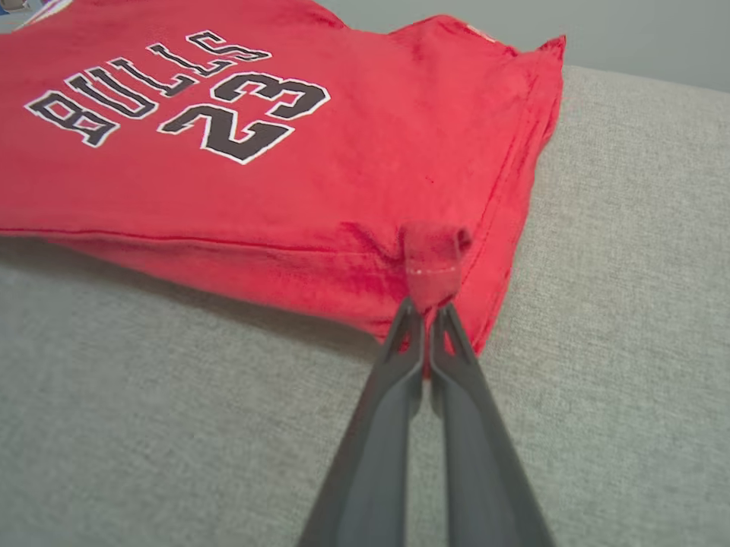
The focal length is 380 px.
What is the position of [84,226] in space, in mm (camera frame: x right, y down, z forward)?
(-123, -21, 177)

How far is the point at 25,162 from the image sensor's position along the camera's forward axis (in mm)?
214

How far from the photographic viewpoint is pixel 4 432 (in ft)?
0.519

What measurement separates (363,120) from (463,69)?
0.091 metres

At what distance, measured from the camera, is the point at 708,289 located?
146mm

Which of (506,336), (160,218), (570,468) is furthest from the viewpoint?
(160,218)

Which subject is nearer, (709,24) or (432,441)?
(432,441)

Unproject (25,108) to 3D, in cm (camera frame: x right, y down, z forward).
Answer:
(-20.7, -10.1, 24.3)

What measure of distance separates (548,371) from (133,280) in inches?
7.33

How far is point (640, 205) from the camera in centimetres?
17.6

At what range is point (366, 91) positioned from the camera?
0.240 metres

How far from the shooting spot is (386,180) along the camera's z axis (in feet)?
0.604

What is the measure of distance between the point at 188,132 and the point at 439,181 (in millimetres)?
149

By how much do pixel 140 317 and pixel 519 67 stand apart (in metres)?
0.271

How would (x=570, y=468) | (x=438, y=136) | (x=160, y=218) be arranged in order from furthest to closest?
(x=438, y=136) > (x=160, y=218) > (x=570, y=468)

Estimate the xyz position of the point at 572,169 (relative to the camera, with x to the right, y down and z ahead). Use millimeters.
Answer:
(115, -58, 195)

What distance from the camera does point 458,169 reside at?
183mm

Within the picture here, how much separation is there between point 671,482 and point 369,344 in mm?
116

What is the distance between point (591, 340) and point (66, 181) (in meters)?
0.259

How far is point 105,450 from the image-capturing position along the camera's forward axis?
0.148 m

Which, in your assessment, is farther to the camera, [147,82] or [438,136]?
[147,82]

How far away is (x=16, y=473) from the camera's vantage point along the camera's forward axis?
150 millimetres

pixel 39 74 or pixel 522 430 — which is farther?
pixel 39 74
